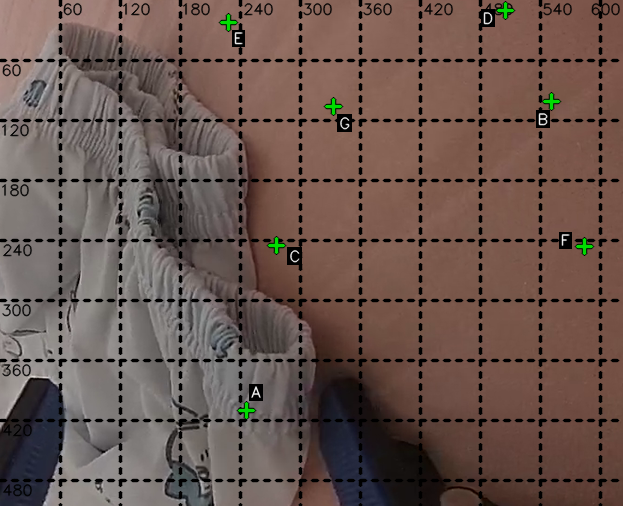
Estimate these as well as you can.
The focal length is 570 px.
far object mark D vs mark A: Mark A.
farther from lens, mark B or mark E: Mark E.
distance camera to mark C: 13.5 cm.
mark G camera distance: 11.6 cm.
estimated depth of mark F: 7.9 cm.
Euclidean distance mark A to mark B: 7.8 cm.
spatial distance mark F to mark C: 7.5 cm.
